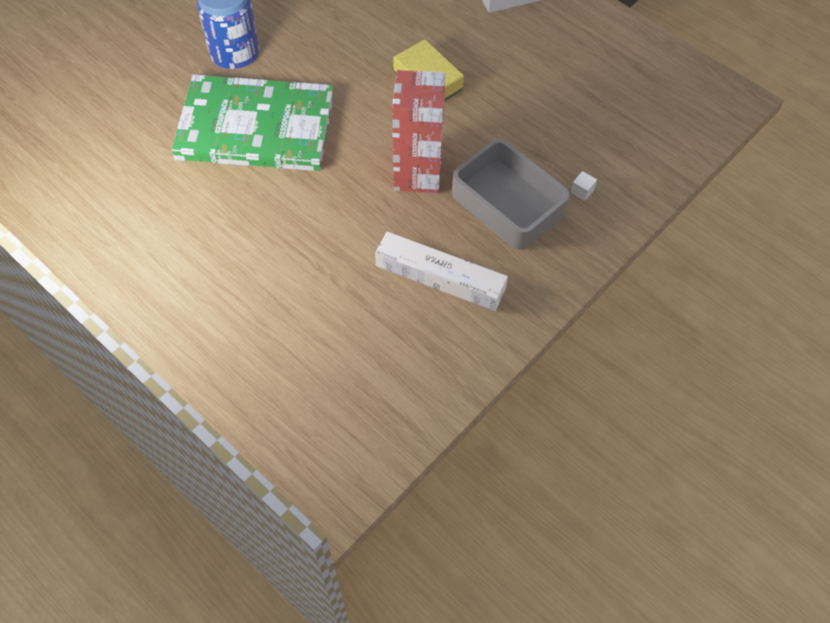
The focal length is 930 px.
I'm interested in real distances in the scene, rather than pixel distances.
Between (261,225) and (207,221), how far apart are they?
87 millimetres

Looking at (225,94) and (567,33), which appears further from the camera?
(567,33)

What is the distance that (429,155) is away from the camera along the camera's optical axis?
55.99 inches

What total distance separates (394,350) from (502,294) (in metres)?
0.185

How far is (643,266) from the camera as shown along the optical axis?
2166 millimetres

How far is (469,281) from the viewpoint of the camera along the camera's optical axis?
1.378 meters

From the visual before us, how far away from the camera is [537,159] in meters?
1.541

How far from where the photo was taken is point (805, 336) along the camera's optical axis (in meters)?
2.078

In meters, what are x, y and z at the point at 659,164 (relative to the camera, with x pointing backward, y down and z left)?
(-1.538, -0.244, -0.405)

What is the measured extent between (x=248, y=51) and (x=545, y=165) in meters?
0.552

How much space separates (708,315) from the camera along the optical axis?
2102mm

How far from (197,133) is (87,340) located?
435 millimetres

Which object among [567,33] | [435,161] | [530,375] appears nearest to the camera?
[435,161]

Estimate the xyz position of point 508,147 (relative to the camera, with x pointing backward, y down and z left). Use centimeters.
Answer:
(-149.1, -26.4, -15.0)

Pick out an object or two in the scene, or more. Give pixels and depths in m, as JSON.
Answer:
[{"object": "box", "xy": [417, 130], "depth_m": 1.374}, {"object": "tray", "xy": [510, 194], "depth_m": 1.501}]

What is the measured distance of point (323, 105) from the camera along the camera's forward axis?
1563 millimetres

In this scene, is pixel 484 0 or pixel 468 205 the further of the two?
pixel 484 0

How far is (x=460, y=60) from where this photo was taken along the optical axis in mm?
1650
